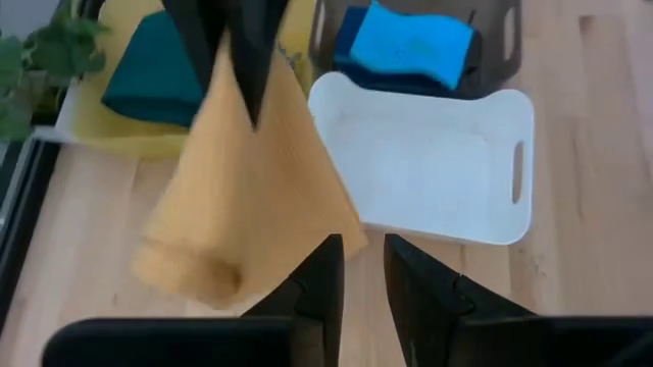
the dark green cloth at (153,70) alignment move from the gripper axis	Left 19 centimeters and up 5 centimeters
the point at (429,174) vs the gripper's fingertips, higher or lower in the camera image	Higher
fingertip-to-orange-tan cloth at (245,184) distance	6 centimeters
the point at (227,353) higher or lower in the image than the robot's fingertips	Lower
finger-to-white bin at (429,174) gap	26 centimeters
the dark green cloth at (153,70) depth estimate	33 centimeters
